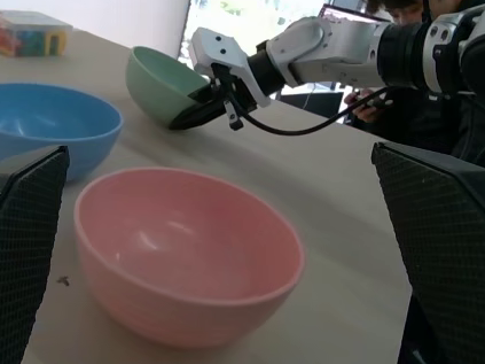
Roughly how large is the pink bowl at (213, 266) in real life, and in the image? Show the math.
True size ~ 11.1 cm
Edges: (76, 232), (293, 286)
Size in pixels = sqrt((293 - 76)**2 + (286 - 232)**2) = 224 px
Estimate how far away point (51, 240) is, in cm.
9.2
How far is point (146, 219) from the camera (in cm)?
33.3
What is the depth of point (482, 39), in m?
0.338
